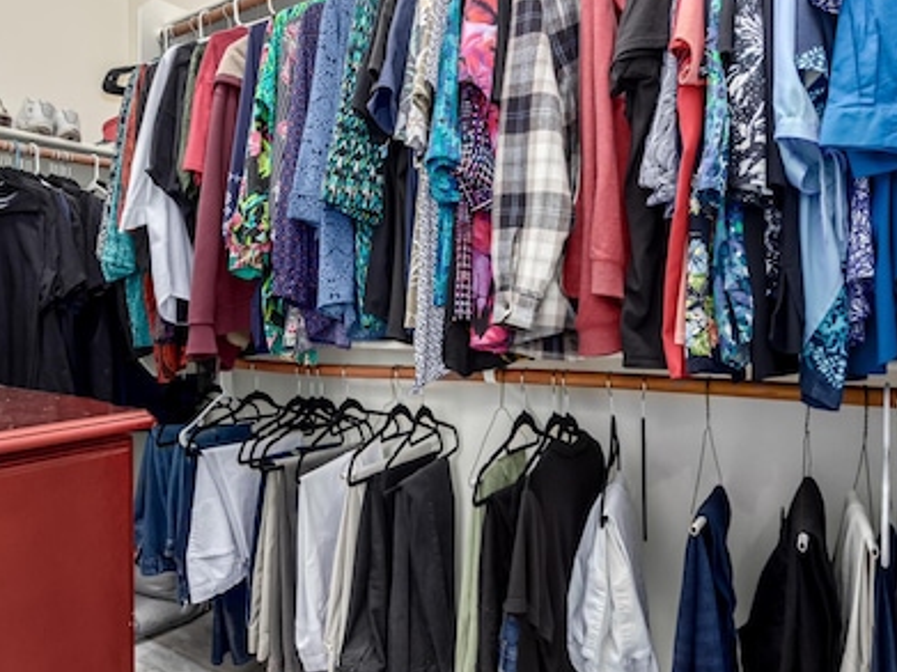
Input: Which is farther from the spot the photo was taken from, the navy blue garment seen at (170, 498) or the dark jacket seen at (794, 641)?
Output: the navy blue garment
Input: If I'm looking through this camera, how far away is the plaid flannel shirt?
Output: roughly 1.51m
